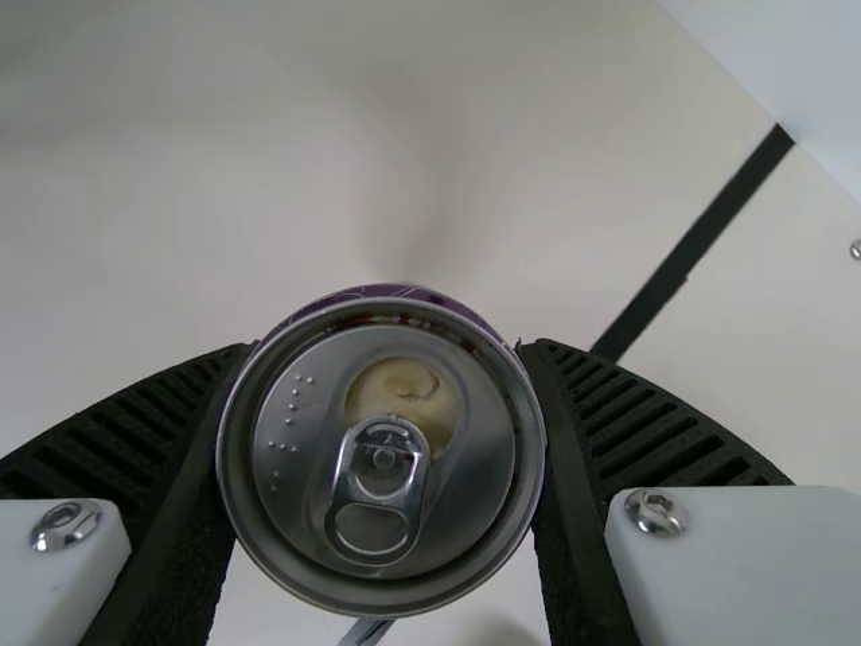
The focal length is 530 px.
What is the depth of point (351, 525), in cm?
8.6
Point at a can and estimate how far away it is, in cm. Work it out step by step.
Position in the image: (381, 451)
Endpoints: (230, 518), (532, 386)
Size in the image = sqrt((532 - 230)**2 + (518 - 386)**2) = 330 px
True size ~ 5.5 cm
Depth = focal length * true size / size in the image = 530 * 5.5 / 330 = 8.8 cm
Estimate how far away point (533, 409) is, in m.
0.089
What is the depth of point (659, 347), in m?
0.327
